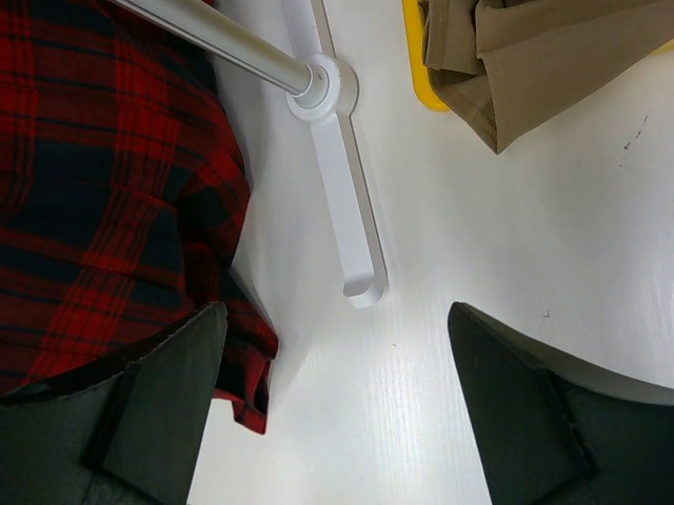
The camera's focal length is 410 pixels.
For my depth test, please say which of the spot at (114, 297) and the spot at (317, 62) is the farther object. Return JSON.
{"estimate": "spot at (317, 62)"}
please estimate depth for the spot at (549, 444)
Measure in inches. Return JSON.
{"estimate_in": 3.1}
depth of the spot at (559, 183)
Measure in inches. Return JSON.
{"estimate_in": 11.2}
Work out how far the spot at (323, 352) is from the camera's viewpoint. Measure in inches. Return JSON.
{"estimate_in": 14.7}
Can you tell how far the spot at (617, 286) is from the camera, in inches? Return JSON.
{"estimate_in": 10.6}
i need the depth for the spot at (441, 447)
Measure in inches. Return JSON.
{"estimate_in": 12.8}
